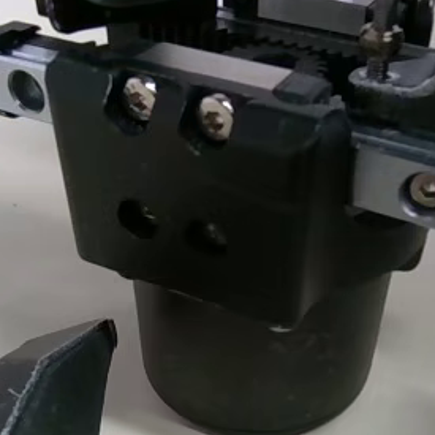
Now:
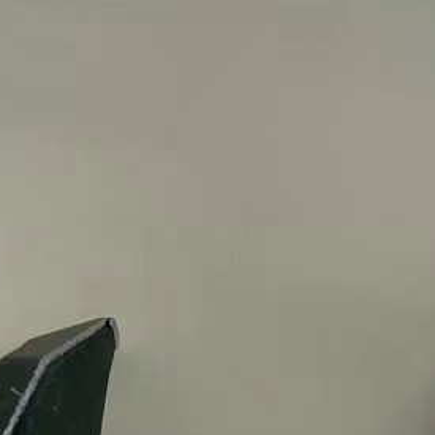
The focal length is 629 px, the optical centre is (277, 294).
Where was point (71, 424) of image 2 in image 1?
on the gripper
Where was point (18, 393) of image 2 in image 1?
on the gripper
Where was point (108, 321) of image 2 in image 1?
on the gripper
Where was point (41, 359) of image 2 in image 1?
on the gripper
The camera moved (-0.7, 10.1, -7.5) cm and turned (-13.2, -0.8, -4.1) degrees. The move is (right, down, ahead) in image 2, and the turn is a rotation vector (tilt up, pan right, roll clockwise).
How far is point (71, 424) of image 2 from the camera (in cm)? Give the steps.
Match in image 1: it moves with the camera, so can't triangulate
Estimated depth ≈ 7.7 cm
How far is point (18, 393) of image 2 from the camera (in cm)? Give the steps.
Match in image 1: it moves with the camera, so can't triangulate
Estimated depth ≈ 6.8 cm
